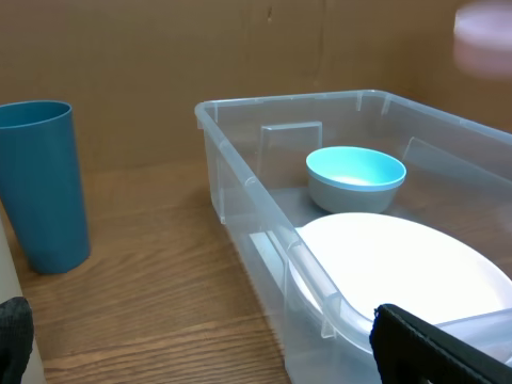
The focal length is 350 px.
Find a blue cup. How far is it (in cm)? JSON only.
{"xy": [22, 131], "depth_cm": 29.0}
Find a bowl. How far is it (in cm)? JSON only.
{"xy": [364, 171], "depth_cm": 45.3}
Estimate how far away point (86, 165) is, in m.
0.600
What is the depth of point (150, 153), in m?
0.618
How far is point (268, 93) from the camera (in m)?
0.622
